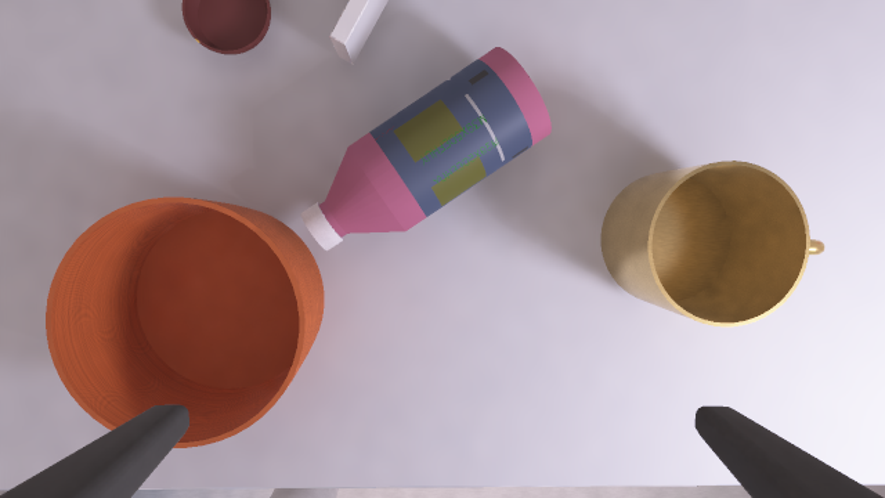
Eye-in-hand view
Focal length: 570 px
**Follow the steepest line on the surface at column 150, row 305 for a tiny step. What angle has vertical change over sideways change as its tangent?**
0°

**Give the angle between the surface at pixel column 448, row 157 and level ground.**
18°

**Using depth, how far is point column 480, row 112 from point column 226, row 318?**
0.231 metres

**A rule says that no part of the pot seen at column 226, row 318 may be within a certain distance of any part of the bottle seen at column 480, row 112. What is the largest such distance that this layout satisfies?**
0.013 metres

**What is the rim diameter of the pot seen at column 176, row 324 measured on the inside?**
0.135 metres

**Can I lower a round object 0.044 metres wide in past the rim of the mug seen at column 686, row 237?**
Yes

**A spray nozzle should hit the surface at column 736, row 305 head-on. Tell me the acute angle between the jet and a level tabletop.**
0°

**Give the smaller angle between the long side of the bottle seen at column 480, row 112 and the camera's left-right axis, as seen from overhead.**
34°

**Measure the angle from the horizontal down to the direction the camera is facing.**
85°

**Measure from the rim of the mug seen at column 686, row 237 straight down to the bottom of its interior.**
0.081 metres

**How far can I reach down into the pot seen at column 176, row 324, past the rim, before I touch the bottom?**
0.090 metres

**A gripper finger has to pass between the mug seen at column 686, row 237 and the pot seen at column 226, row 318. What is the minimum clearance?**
0.203 metres

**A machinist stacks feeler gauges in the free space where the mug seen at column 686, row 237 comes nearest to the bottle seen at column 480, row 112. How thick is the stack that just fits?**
0.071 metres

